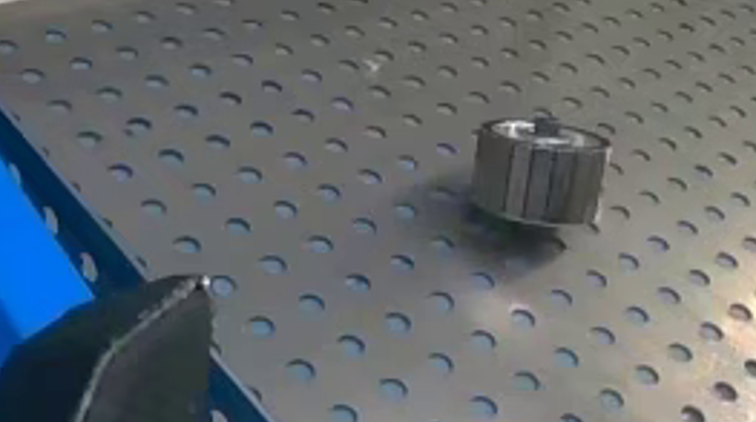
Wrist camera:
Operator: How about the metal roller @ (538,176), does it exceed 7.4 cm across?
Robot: No.
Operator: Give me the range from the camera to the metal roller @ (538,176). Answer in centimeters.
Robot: 28.2 cm.
